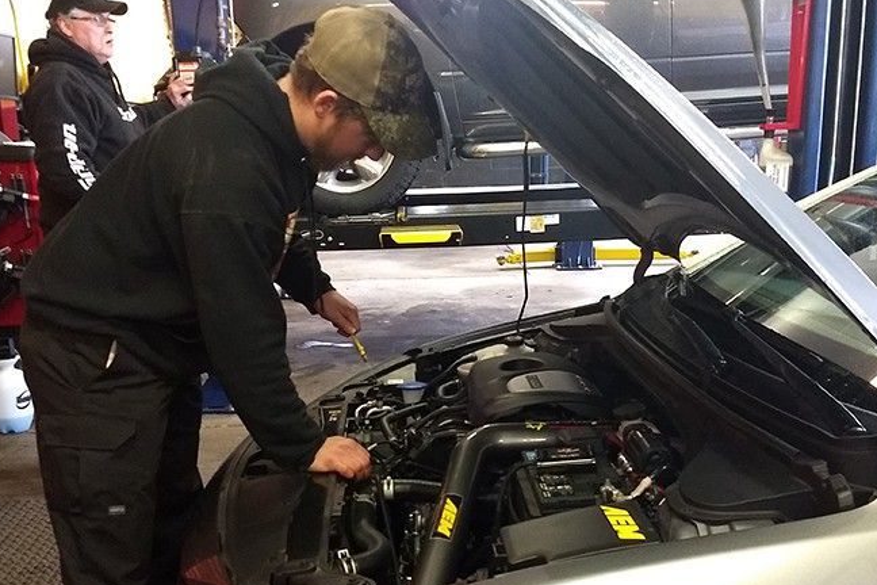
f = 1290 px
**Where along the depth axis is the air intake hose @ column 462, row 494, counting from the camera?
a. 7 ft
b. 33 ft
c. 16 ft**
a

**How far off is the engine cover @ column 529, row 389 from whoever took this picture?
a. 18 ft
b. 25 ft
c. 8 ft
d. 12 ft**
c

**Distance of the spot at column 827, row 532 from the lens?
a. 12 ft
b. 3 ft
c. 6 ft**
c

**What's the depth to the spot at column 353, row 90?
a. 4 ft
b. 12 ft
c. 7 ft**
c

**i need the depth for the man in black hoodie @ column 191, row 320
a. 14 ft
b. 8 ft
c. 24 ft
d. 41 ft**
b

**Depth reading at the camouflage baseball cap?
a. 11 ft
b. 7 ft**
b

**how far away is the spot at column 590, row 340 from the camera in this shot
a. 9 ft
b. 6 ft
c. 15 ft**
a

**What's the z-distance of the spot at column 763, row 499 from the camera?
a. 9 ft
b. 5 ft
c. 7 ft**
c

